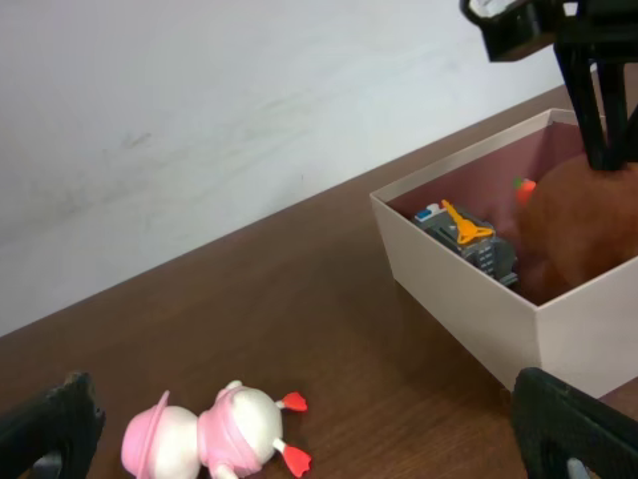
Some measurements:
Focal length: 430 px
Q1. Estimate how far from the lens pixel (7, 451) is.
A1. 0.066 meters.

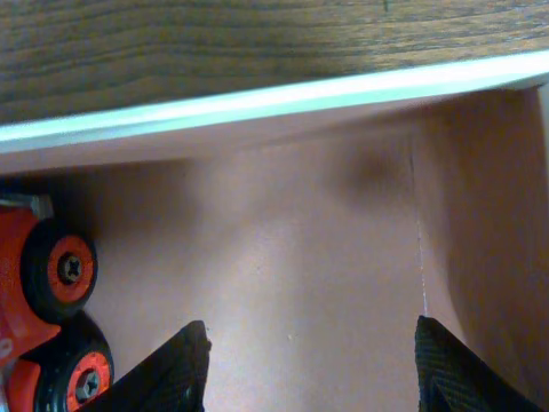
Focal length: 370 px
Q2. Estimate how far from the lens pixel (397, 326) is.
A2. 0.137 meters.

